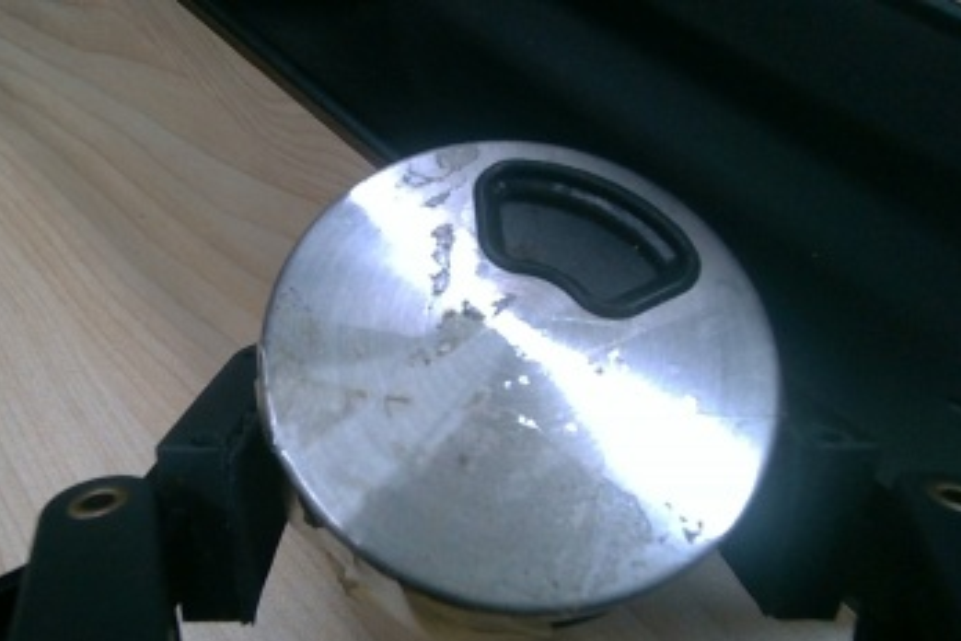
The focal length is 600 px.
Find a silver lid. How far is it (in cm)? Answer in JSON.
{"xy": [520, 437], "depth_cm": 6.8}
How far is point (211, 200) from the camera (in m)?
0.197
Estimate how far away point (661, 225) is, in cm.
8.2
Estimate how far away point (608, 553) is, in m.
0.063
